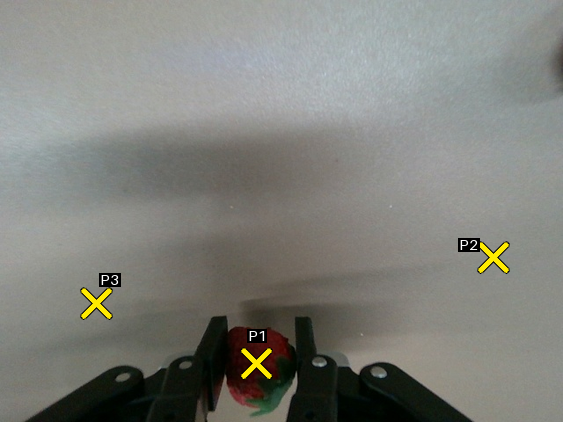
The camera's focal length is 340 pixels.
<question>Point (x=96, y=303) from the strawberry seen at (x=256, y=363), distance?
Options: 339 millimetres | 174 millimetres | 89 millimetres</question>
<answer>89 millimetres</answer>
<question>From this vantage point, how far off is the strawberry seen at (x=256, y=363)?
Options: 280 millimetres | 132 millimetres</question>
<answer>132 millimetres</answer>
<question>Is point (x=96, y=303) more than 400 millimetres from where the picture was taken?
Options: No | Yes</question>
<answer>No</answer>
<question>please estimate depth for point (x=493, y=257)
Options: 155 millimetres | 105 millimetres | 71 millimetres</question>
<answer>155 millimetres</answer>
